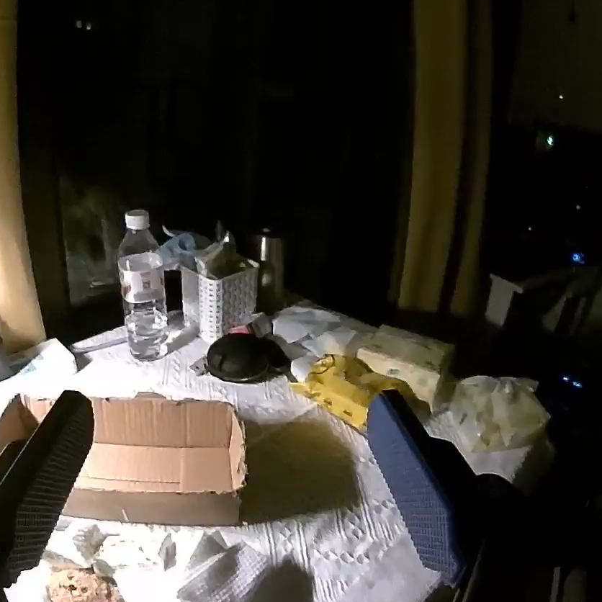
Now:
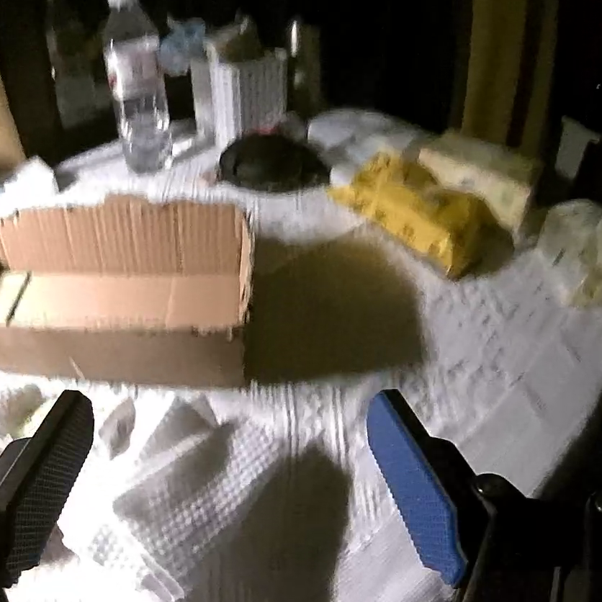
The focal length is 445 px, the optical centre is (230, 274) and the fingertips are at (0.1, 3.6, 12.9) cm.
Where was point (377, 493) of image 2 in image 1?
[330, 583]
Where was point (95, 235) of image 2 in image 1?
[124, 418]
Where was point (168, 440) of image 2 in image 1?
[202, 557]
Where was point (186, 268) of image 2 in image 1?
[190, 443]
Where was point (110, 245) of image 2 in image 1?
[135, 426]
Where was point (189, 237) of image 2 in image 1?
[194, 423]
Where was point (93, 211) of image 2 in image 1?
[124, 403]
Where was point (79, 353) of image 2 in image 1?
[128, 506]
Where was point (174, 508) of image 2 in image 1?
[211, 594]
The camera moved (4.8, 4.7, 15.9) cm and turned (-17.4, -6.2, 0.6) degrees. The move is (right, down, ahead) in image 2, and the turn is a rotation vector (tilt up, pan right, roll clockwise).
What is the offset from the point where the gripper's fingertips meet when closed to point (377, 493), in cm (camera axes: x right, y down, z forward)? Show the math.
In image 1: (330, 583)
Lens distortion: too large to triangulate
Depth: about 22.7 cm
Right of the camera: about 8.6 cm
Down from the camera: about 12.8 cm
Offset = (right, down, depth) - fingertips = (8.6, 12.8, 22.7) - (0.1, 3.6, 12.9) = (8.5, 9.2, 9.8) cm
Would closing now pinch that exact spot? no
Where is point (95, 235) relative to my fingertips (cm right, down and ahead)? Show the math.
In image 1: (124, 418)
Lens distortion: small
With the camera's turn undone = (124, 418) rotated by (17.4, 6.2, -0.6) degrees = (179, 277)
Shift in x = 179 - 95 = 84 px
Pixels from centre = 179 - 230 = -51 px
Depth = (focal length * move right - pixels from centre * move ahead) / shift = (445 * 4.8 - (-51) * 15.9) / 84 = (2136 - (-810.9)) / 84 = 2946.9 / 84 = 35.1 cm
Right of the camera: about -11.0 cm
Down from the camera: about -3.2 cm
Offset = (right, down, depth) - fingertips = (-11.0, -3.2, 35.1) - (0.1, 3.6, 12.9) = (-11.1, -6.8, 22.2) cm
Would closing now pinch that exact spot? no
